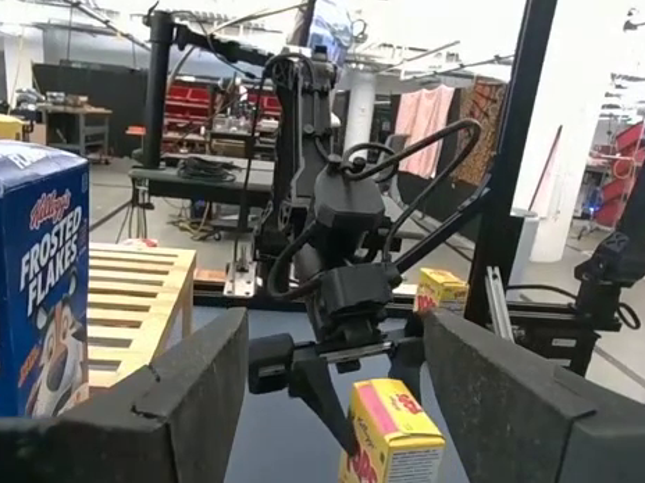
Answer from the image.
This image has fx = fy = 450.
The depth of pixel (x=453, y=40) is 5.2 m.
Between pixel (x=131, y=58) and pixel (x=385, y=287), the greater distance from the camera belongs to pixel (x=131, y=58).
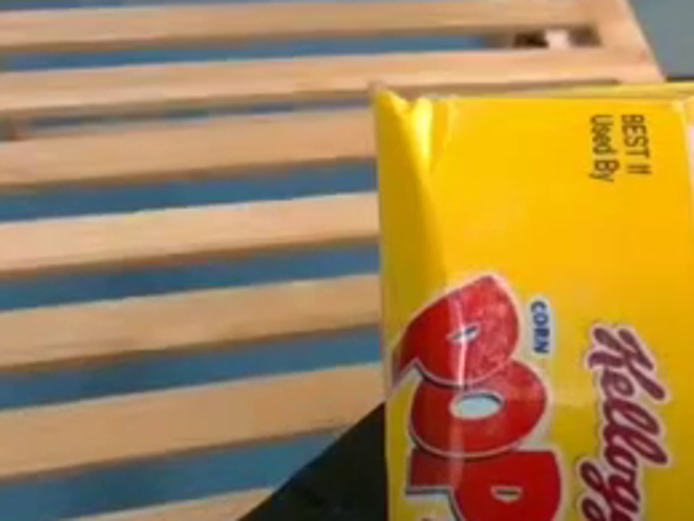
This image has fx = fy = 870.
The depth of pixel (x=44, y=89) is 0.3 m.
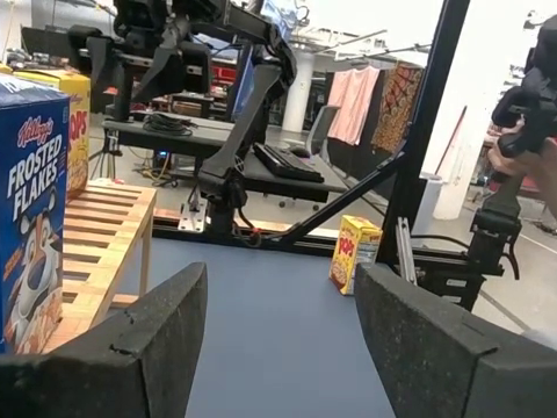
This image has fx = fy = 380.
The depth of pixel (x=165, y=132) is 1.1 m.
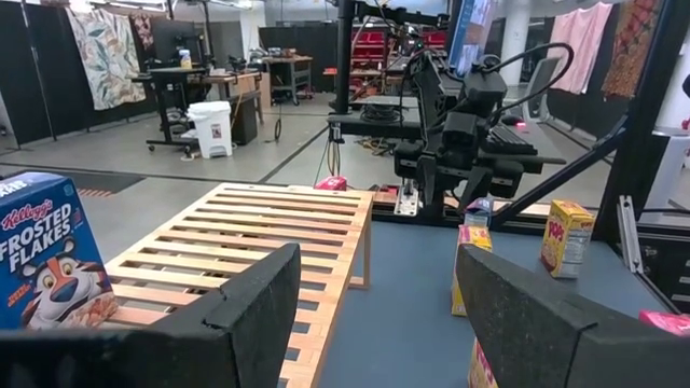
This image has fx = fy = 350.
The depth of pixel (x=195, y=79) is 4.1 m.
